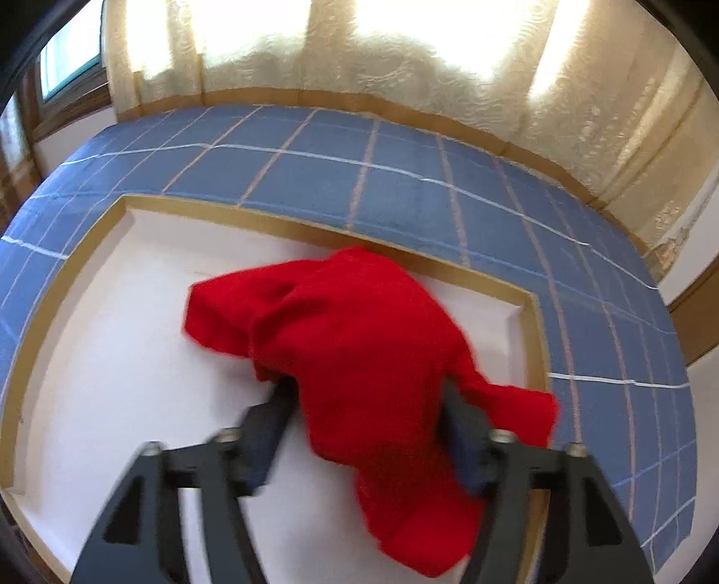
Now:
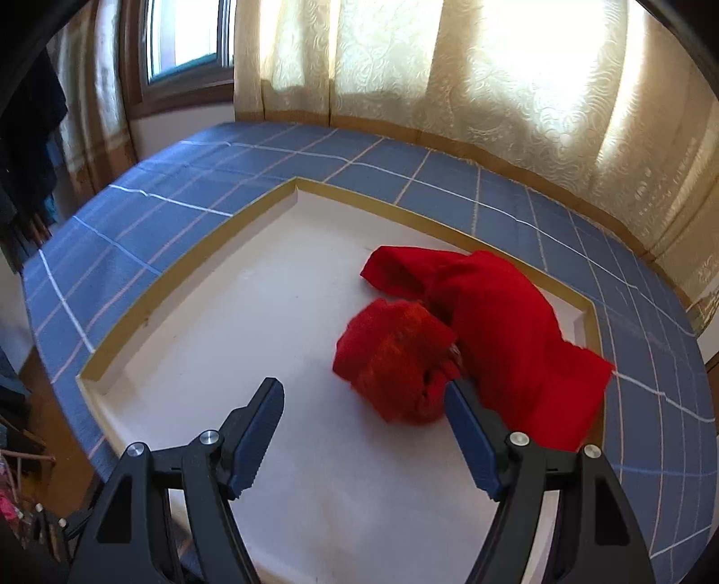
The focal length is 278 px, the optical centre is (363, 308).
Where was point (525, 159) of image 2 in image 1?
[433, 103]
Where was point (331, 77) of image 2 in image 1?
[199, 51]
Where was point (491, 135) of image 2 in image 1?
[389, 81]
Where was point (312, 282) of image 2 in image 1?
[136, 341]
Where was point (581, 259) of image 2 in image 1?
[514, 218]
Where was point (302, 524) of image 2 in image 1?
out of view
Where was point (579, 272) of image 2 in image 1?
[512, 237]
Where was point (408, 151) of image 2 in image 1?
[287, 116]
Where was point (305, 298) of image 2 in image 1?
[130, 366]
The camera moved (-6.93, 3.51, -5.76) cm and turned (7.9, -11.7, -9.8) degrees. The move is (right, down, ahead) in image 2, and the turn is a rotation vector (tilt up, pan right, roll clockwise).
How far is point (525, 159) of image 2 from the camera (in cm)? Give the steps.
In image 1: (433, 103)
Lens distortion: too large to triangulate
Depth by eye ≈ 35.1 cm
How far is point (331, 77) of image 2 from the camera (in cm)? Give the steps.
In image 1: (199, 51)
Lens distortion: too large to triangulate
Depth by eye ≈ 36.7 cm
